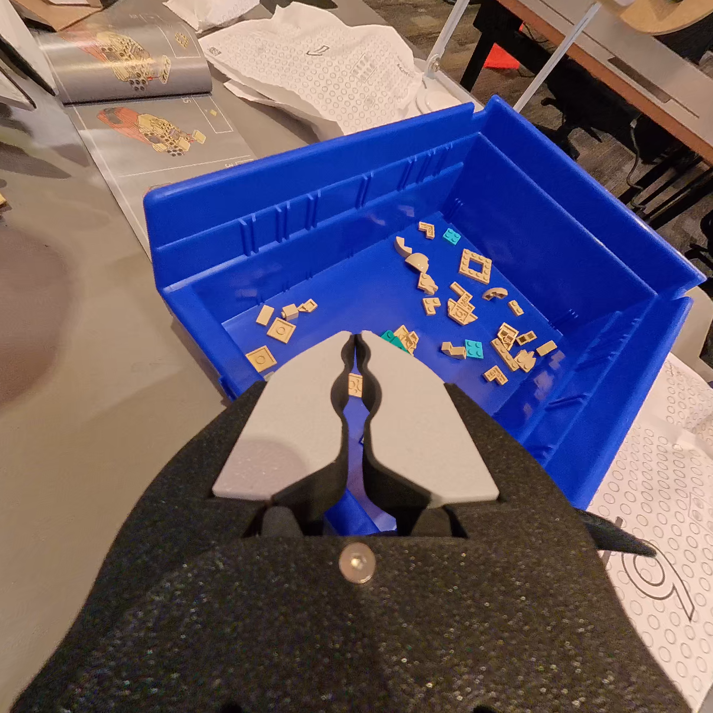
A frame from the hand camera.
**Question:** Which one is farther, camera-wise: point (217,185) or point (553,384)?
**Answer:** Point (553,384) lies farther out.

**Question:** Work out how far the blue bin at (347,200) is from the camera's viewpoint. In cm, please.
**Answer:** The depth is 20.9 centimetres.

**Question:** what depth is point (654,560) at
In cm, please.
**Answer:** Looks like 16.3 centimetres.

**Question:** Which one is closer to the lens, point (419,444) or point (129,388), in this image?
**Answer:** point (419,444)

